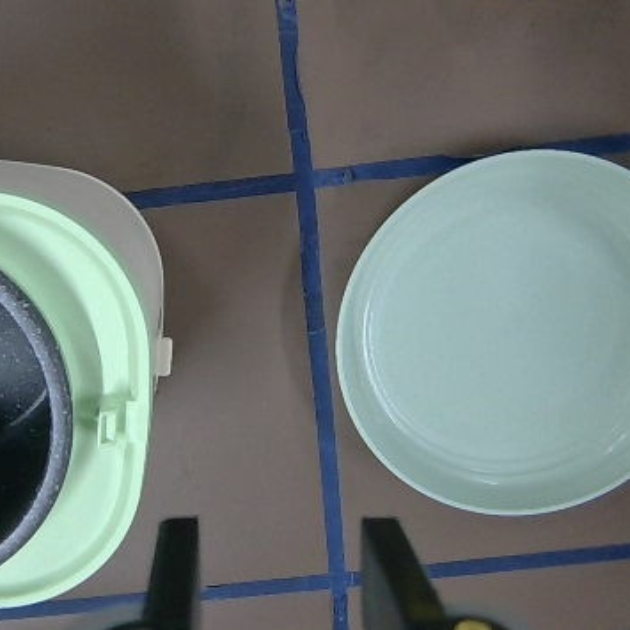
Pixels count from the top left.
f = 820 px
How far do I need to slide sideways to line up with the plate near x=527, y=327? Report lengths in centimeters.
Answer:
Right by 15.6 centimetres
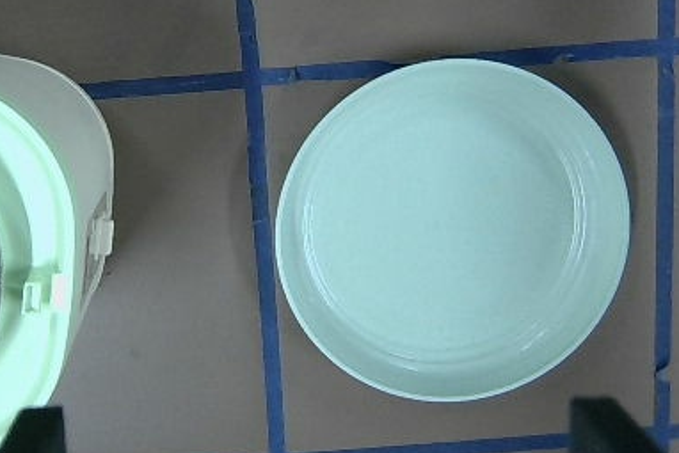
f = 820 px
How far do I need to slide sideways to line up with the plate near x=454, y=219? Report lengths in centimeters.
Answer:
Right by 10.6 centimetres
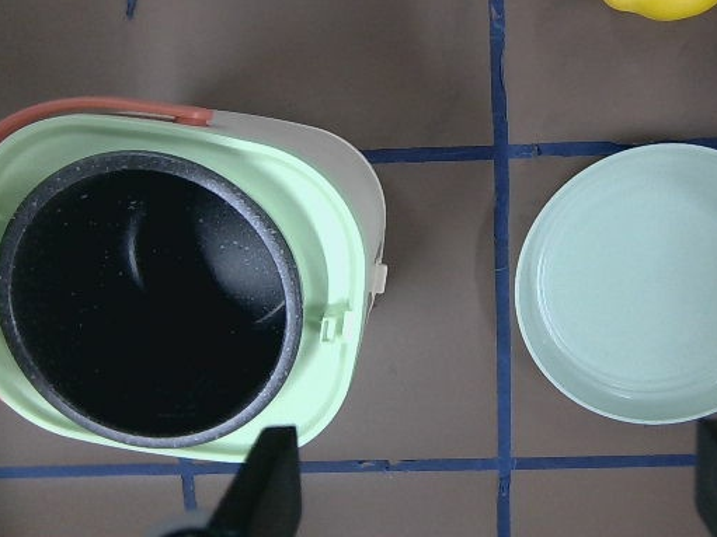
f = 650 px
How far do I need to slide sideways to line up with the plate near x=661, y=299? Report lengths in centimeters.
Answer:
Right by 14.1 centimetres
